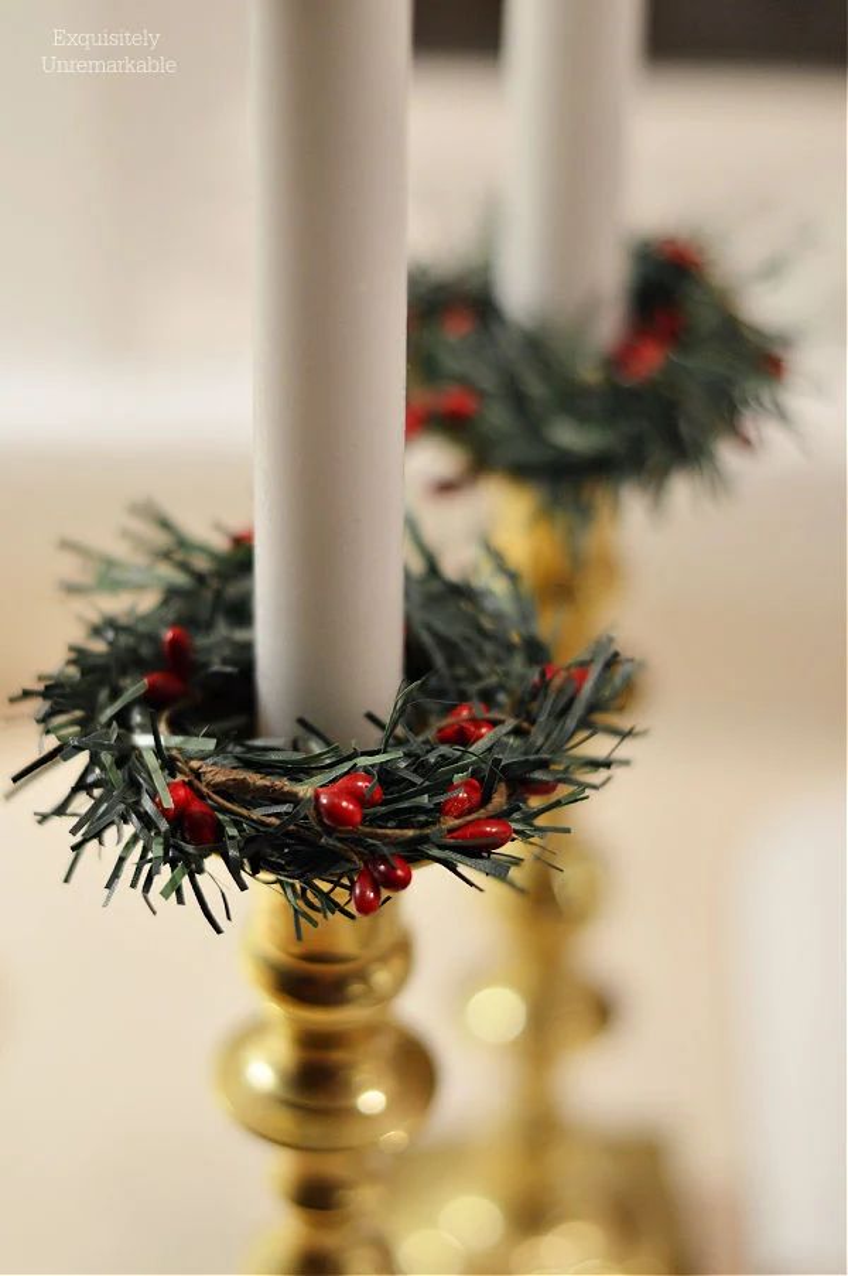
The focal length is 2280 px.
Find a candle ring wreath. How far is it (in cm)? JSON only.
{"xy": [314, 785], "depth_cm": 32.2}
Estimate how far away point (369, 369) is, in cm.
32.6
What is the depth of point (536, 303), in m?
0.462
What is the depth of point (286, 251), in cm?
32.2
